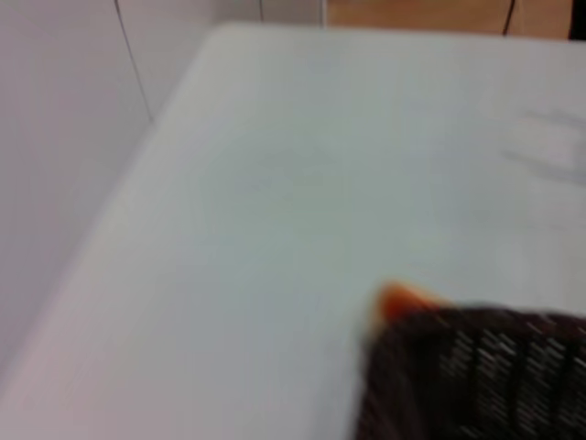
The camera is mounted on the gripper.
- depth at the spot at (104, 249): 47 centimetres
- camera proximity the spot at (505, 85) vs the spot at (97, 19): The spot at (97, 19)
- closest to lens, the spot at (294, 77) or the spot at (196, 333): The spot at (196, 333)
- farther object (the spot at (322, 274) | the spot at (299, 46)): The spot at (299, 46)
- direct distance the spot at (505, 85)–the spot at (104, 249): 43 centimetres
